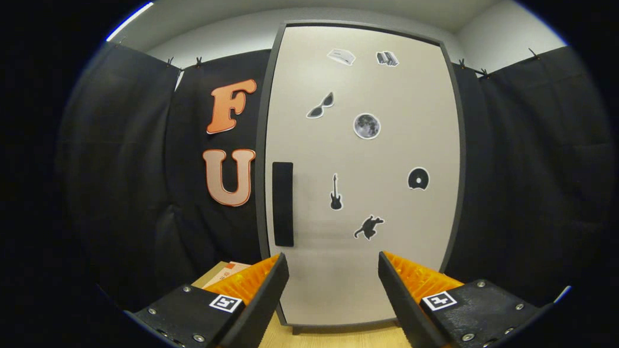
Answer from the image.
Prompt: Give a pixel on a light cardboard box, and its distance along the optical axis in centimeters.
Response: x=227, y=271, 56.7 cm

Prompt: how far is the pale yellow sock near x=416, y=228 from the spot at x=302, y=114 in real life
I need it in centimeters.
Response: no pale yellow sock in this image

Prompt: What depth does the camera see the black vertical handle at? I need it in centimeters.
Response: 28.0

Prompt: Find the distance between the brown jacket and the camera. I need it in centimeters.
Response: brown jacket not visible

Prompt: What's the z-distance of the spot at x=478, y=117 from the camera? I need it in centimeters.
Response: 72.1

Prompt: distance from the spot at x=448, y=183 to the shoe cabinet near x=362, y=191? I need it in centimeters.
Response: 16.5

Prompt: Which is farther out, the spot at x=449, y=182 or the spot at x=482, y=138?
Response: spot at x=482, y=138

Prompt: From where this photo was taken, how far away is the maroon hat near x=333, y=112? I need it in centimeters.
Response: no maroon hat visible

